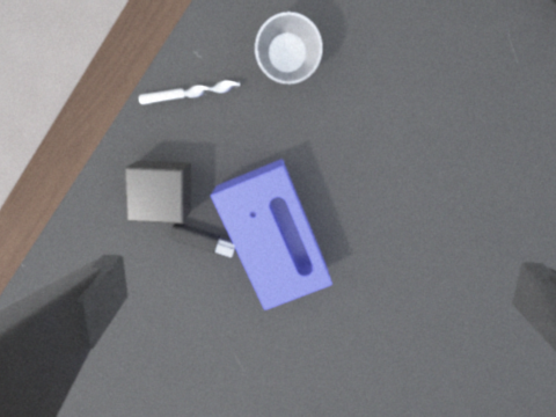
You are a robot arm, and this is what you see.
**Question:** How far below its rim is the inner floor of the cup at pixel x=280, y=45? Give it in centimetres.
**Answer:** 3.1

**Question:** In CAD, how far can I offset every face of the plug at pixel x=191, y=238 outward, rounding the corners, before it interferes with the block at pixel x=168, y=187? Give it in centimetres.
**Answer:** 1.1

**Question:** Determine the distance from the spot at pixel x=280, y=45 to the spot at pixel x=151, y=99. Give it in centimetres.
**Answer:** 10.8

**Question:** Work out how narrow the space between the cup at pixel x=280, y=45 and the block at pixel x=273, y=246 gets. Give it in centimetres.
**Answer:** 5.9

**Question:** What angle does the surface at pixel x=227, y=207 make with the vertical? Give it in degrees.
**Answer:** 90

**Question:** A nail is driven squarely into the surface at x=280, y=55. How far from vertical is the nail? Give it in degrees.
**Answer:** 0

